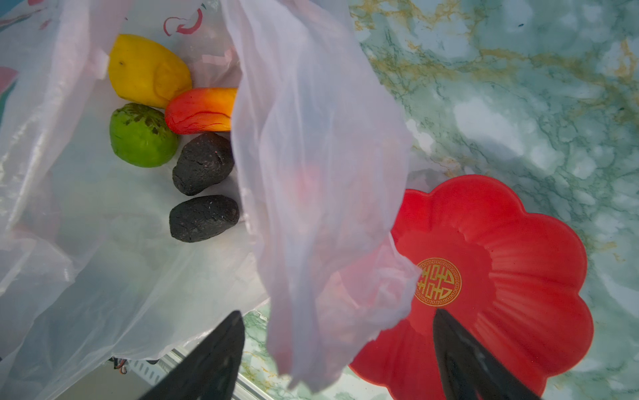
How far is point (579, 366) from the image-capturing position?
0.869 ft

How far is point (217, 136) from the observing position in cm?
26.2

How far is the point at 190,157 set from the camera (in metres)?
0.252

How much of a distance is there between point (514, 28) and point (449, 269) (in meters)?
0.253

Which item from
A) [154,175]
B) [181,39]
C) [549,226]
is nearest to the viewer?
[549,226]

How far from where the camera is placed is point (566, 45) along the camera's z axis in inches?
8.77

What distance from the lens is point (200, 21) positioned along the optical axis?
0.916 feet

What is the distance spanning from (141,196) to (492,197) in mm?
455

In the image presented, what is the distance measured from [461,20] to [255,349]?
476 mm

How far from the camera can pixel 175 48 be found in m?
0.289

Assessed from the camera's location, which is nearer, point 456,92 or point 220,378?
point 220,378

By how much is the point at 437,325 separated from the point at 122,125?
0.345 metres

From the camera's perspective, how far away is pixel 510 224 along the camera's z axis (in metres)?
0.224

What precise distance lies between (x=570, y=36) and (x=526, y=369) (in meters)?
0.323

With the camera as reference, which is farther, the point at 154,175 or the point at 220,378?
the point at 154,175

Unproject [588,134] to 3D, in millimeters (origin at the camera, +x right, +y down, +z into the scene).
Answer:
(261, -59, 230)

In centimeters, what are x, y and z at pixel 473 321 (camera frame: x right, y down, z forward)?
(16.7, 14.6, 27.4)

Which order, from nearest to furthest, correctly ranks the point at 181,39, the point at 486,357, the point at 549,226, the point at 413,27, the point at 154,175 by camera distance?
the point at 486,357 < the point at 549,226 < the point at 413,27 < the point at 181,39 < the point at 154,175

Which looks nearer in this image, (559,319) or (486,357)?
(486,357)

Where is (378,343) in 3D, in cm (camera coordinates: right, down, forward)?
(5.1, 17.1, 27.3)

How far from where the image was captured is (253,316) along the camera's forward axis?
32.7 cm

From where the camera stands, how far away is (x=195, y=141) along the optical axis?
0.830 ft

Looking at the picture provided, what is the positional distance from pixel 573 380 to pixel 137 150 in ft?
1.898
